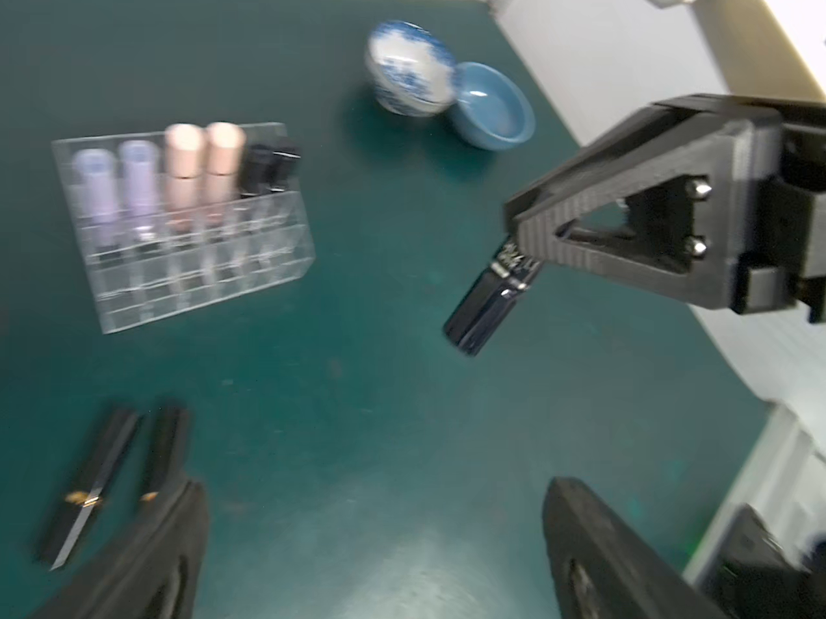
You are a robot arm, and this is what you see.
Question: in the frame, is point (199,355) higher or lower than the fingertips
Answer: Higher.

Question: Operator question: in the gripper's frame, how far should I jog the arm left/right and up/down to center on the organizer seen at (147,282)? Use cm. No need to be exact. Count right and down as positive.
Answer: -16, 7

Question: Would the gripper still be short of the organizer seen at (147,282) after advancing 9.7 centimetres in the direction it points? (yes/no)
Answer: Yes.

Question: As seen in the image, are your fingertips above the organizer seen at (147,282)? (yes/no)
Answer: No.

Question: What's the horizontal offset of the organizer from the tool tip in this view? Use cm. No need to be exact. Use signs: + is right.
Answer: -16

